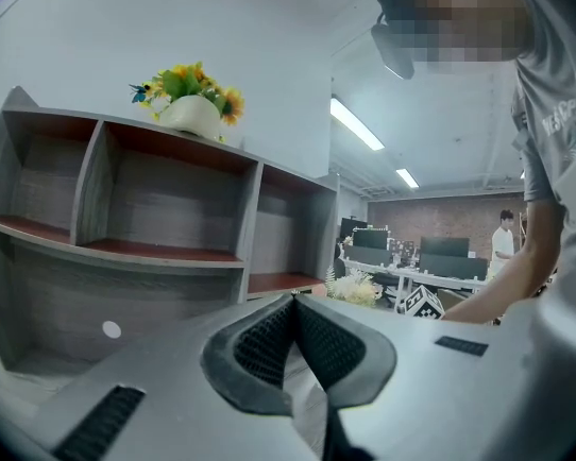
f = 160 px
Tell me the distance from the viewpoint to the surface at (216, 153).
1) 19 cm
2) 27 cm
2) 27 cm

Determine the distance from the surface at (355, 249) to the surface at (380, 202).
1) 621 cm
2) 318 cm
2) 318 cm

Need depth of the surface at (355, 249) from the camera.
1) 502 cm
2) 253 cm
2) 253 cm

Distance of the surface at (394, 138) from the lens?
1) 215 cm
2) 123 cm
1) 215 cm

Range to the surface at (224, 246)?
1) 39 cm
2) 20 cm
1) 39 cm

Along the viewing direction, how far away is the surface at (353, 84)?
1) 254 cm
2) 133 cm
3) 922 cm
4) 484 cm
2) 133 cm

